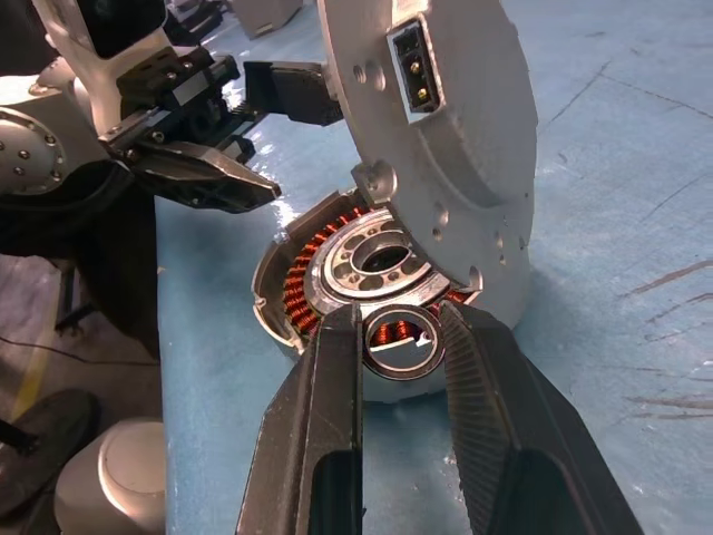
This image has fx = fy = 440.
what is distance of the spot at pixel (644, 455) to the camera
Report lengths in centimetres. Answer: 9.9 centimetres
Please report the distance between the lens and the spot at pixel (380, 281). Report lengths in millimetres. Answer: 130 millimetres
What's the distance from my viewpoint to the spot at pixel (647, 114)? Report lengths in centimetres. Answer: 18.0 centimetres
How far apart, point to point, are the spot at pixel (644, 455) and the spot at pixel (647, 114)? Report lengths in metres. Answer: 0.144 metres
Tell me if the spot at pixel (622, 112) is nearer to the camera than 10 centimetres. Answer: No
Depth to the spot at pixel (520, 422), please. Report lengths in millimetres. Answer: 61 millimetres
